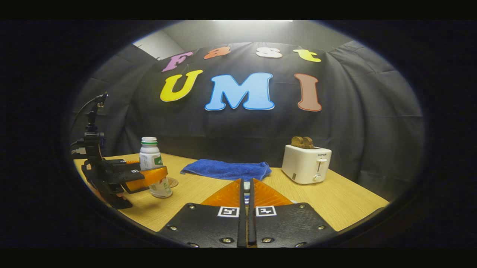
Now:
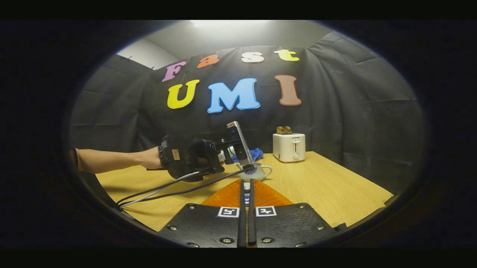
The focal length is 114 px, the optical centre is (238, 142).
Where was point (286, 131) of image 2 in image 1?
[306, 144]
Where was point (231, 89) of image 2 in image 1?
[239, 83]
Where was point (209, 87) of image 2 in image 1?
[212, 79]
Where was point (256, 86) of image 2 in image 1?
[272, 83]
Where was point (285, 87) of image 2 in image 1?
[305, 88]
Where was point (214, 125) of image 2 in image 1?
[210, 127]
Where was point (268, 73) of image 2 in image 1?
[286, 70]
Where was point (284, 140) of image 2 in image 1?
[307, 157]
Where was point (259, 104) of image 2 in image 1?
[273, 104]
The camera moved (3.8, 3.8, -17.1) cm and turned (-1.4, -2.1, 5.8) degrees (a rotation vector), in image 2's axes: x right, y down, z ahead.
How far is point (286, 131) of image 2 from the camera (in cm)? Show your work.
Match in image 1: (306, 144)
Lens distortion: too large to triangulate
Estimated depth ≈ 55.8 cm
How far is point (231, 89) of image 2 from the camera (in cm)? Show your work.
Match in image 1: (239, 83)
Lens distortion: too large to triangulate
Estimated depth ≈ 69.9 cm
